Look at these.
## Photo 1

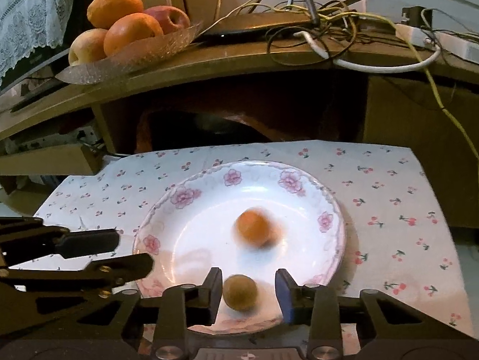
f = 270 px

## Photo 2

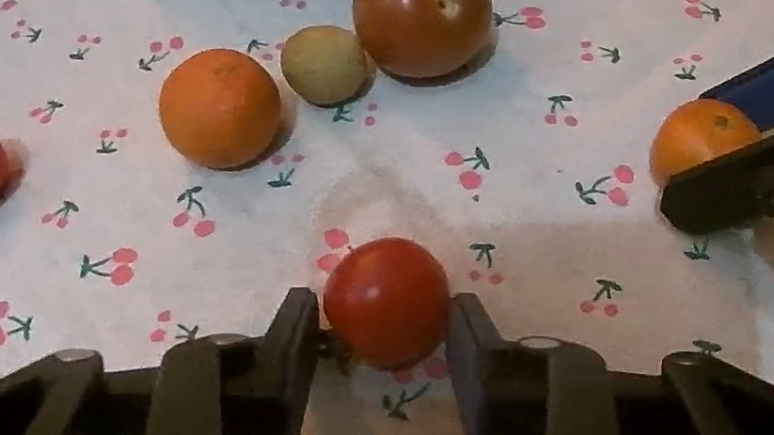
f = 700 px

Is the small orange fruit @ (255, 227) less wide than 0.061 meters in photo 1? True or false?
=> true
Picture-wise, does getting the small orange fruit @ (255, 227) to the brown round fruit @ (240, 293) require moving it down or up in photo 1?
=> down
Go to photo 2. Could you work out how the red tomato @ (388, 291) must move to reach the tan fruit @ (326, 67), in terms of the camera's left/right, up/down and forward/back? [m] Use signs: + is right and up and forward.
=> [-0.018, 0.055, 0.062]
